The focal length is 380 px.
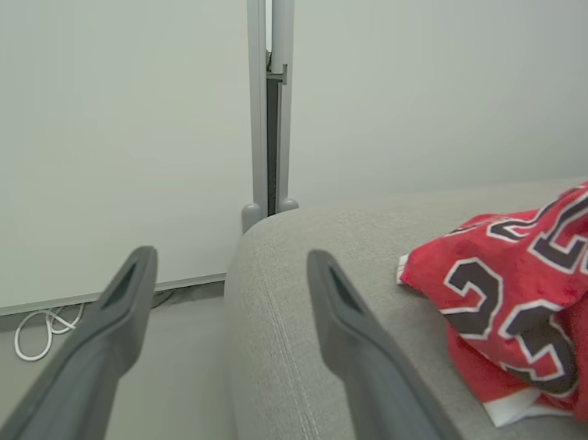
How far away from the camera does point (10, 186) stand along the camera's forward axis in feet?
1.987

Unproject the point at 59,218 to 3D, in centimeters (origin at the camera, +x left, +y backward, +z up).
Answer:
(44.2, -65.9, 0.5)

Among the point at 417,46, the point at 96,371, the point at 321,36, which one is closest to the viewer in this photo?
the point at 96,371

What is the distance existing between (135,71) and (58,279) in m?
0.442

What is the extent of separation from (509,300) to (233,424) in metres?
0.529

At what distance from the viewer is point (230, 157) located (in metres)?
0.723

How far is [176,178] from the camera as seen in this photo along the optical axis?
0.704 m

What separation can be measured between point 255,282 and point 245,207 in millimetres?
395

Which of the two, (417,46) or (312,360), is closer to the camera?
(312,360)

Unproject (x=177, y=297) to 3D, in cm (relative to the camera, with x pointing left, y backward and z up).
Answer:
(28.2, -87.6, -18.6)

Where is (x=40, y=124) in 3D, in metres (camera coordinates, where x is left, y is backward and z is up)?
(0.423, -0.584, 0.163)

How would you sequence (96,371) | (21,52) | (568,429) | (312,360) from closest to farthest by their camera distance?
1. (96,371)
2. (568,429)
3. (312,360)
4. (21,52)

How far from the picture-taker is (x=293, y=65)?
0.686 metres

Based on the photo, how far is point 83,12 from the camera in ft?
1.781

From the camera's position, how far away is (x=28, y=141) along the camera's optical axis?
0.587 m

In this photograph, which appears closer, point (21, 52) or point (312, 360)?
point (312, 360)

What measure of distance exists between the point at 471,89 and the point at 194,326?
752mm

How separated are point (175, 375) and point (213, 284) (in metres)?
0.284

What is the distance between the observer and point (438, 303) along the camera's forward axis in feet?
0.792

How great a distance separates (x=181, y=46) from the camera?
612 millimetres

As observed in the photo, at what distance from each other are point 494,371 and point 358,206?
0.297m

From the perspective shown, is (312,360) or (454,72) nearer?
(312,360)

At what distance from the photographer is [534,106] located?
0.897 m
